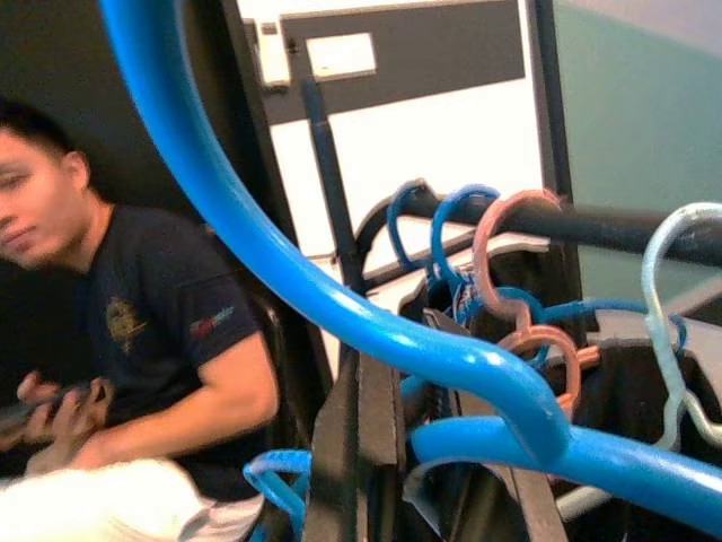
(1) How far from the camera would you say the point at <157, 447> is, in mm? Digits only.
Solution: 669
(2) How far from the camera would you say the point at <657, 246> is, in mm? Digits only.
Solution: 175
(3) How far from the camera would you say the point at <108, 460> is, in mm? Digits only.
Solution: 667
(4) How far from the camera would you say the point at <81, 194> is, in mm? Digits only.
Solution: 735
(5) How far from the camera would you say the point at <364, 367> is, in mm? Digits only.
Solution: 78
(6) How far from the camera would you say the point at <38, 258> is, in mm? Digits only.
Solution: 712
